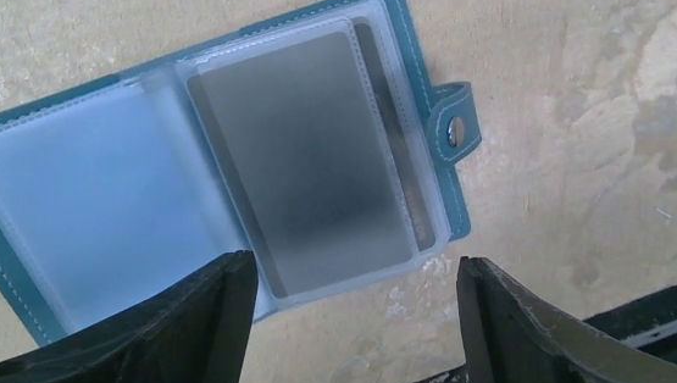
Question: For this image, is the camera closer to the spot at pixel [243, 327] or not, when compared with the card holder at [103, 188]?
Answer: yes

Question: Need depth of the grey card at [304, 165] from the camera. Roughly is fine.
Answer: I'd say 182 millimetres.

Question: Need depth of the spot at pixel [94, 189] from the camera. Roughly is fine.
Answer: Its depth is about 171 millimetres.

Question: How far back from the spot at pixel [139, 256] is the spot at pixel [576, 289] along the optical axis? Roughly is fine.
Answer: The spot at pixel [576, 289] sits 60 millimetres further back.

Question: Estimate the distance between the camera and the spot at pixel [338, 94]. Roughly is fine.
Answer: Its depth is about 175 millimetres.

